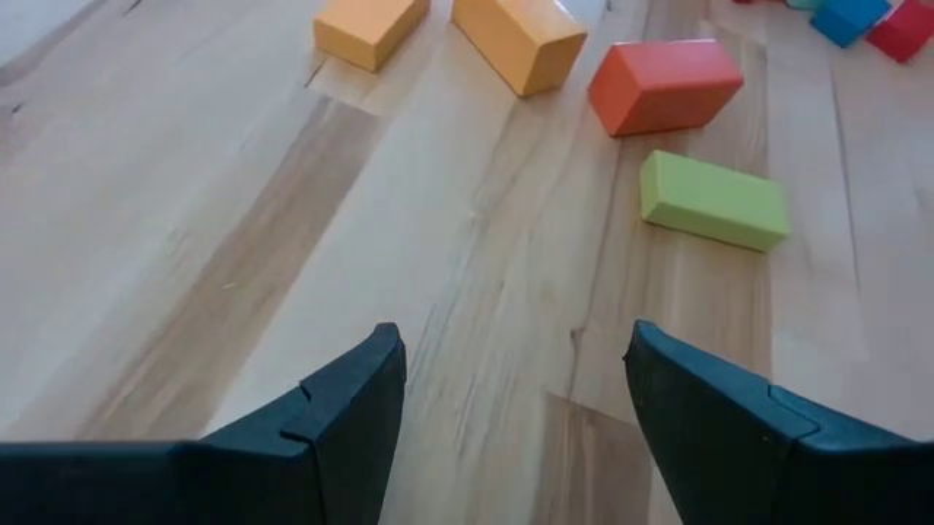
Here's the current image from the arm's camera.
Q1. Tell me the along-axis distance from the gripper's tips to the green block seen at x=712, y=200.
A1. About 0.097m

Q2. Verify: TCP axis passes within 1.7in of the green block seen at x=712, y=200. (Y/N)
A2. N

